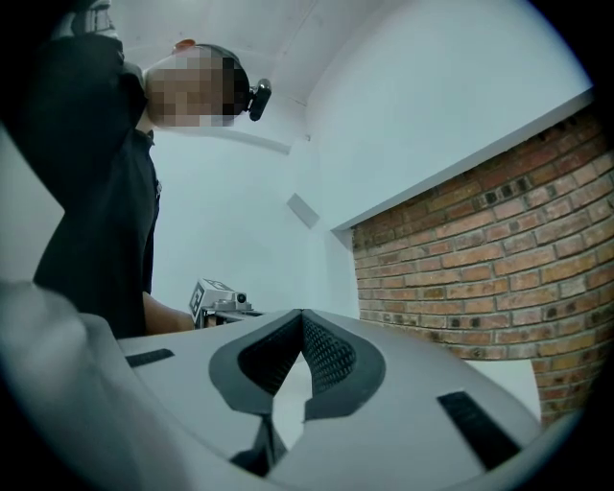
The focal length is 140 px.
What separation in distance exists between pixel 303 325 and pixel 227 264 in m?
0.742

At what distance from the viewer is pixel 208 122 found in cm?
79.4

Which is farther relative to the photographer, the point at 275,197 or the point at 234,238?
the point at 275,197

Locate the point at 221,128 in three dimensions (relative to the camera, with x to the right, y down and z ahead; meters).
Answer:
(-0.651, -0.874, 0.861)

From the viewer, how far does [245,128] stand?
0.932 metres

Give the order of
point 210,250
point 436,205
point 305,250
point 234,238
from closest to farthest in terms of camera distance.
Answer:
point 436,205 < point 210,250 < point 234,238 < point 305,250

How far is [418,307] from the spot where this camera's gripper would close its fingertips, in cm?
67.6

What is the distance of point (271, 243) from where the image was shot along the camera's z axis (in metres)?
0.860

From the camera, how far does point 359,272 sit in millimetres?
835

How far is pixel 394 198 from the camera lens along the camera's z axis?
0.530 m

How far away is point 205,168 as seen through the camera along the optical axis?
2.546 ft

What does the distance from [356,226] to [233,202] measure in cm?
78.2

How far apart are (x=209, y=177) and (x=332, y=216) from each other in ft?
2.673

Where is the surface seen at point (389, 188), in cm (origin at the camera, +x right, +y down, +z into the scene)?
(35.5, -22.0, 53.1)

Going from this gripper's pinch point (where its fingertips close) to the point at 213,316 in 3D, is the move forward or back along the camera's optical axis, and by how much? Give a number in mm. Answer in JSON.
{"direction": "forward", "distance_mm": 86}

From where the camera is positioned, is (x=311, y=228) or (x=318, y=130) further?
(x=318, y=130)

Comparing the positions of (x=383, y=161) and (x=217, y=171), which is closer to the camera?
(x=383, y=161)

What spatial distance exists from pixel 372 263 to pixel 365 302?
23.5 centimetres

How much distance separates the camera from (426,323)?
0.450 metres

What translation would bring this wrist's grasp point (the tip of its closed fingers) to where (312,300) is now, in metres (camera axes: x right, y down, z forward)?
(0.052, 0.309, 0.732)

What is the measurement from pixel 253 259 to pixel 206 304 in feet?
1.954

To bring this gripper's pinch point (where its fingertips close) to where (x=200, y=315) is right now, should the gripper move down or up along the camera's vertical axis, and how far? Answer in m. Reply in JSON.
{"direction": "down", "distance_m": 0.070}

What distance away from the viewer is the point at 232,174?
2.810 feet

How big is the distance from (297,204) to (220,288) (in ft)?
2.487

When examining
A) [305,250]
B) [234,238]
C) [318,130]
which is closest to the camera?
[234,238]

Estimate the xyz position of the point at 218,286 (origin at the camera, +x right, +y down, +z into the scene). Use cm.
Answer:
(-16.8, 8.8, 25.0)

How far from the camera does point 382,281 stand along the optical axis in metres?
0.687
